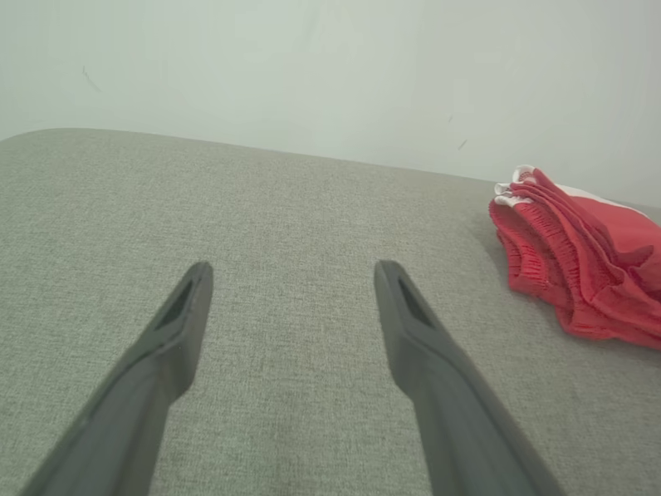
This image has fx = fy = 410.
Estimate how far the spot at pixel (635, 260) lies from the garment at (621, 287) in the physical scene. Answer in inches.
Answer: 0.7 inches
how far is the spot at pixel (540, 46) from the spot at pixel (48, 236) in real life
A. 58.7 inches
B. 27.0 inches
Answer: B.
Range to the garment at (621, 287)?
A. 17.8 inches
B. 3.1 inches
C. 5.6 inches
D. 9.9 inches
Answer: D.
